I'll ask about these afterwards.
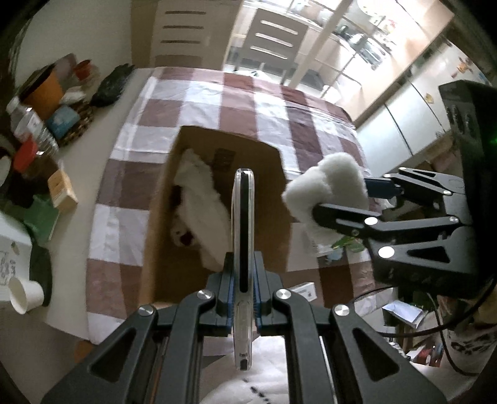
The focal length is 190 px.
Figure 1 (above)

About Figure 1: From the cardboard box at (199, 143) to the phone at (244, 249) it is 8.1 inches.
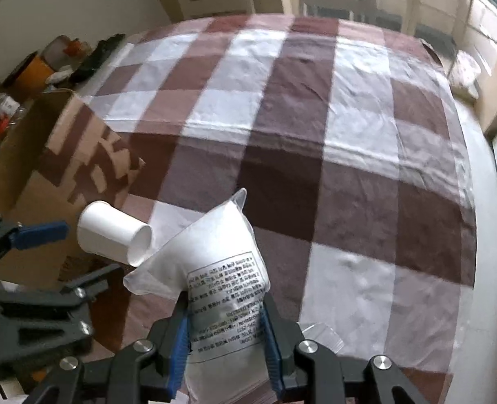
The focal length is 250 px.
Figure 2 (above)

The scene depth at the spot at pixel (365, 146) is 11.7 inches.
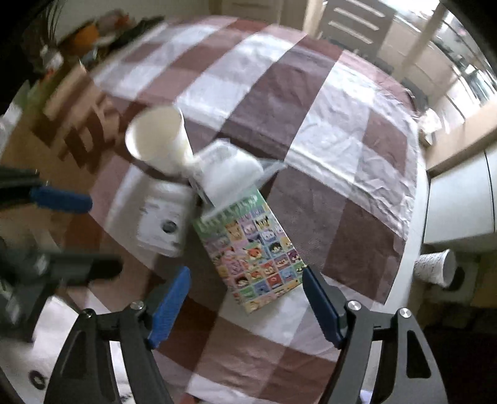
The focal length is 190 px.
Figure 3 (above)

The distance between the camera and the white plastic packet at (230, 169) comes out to 6.8 inches.
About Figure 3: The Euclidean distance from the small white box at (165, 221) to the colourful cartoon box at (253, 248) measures 3.8 inches.
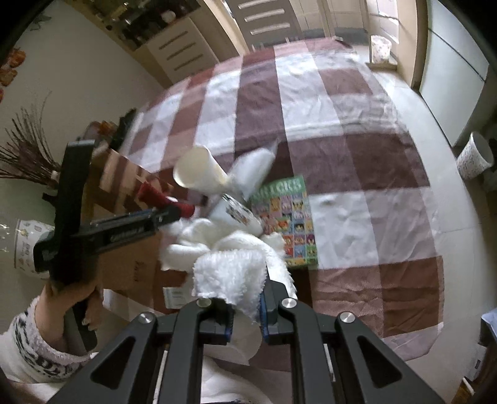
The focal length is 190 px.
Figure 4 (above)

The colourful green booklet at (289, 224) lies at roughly 8.8 inches from the camera.
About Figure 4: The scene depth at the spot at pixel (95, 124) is 26.0 inches.
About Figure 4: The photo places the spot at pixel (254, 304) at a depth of 3.4 inches.
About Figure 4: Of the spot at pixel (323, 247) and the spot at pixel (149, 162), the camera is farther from the spot at pixel (149, 162).
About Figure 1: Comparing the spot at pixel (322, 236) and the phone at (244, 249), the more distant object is the spot at pixel (322, 236).
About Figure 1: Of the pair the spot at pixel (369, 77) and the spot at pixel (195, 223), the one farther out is the spot at pixel (369, 77).
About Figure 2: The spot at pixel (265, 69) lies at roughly 15.2 inches from the camera.
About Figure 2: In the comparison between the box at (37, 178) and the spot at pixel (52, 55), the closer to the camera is the box at (37, 178).
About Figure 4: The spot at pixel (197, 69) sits 37.9 inches from the camera.
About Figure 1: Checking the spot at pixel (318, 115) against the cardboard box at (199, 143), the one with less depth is the cardboard box at (199, 143).
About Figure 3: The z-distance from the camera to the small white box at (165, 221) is 7.5 inches.
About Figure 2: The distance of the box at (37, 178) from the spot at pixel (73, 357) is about 8.2 inches.
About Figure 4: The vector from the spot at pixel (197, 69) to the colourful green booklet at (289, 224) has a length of 50.2 inches.
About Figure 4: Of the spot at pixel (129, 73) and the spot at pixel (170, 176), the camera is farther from the spot at pixel (129, 73).
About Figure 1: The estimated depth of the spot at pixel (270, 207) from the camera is 11.1 inches.
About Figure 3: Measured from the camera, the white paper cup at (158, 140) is 8.4 inches away.
